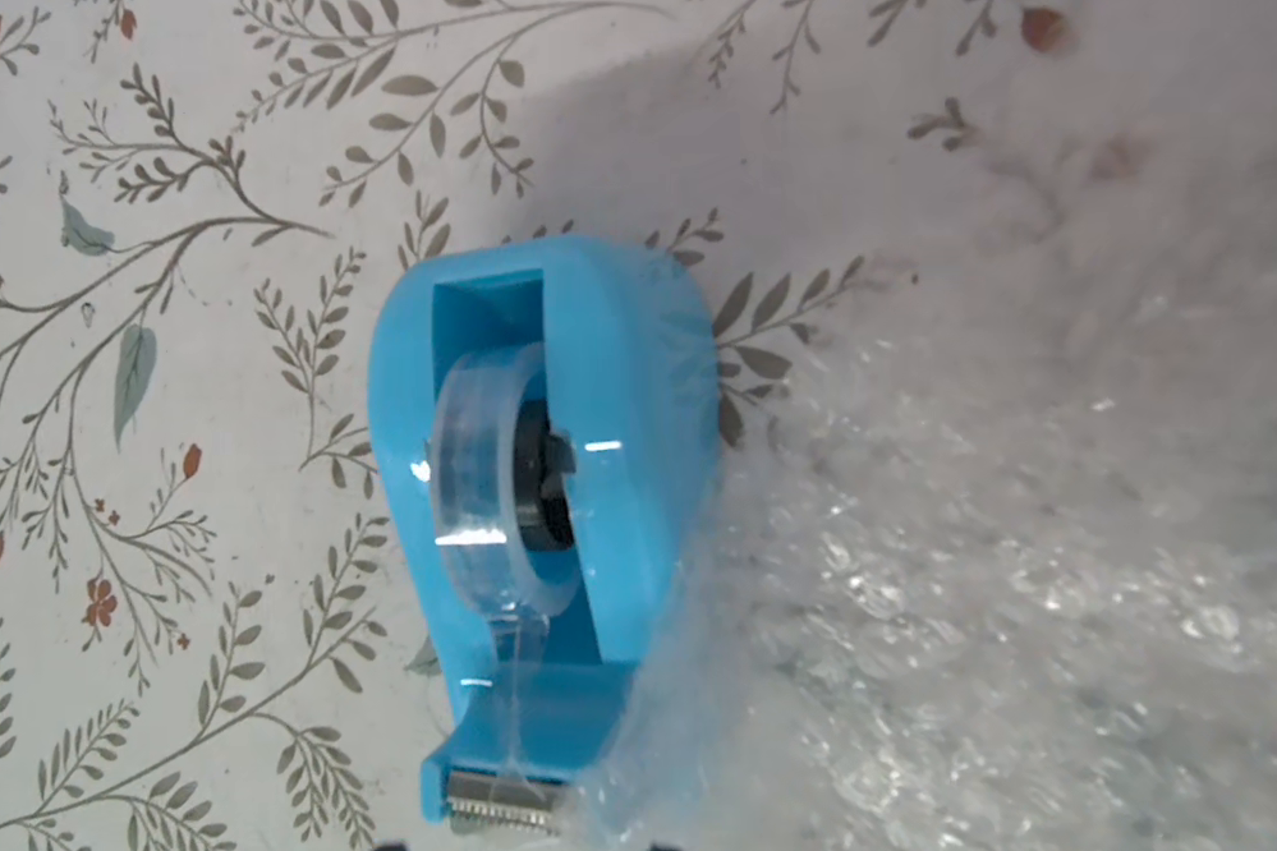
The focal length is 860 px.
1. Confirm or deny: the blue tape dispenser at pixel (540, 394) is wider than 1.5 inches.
yes
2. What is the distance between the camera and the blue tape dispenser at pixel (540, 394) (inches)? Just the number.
5.6
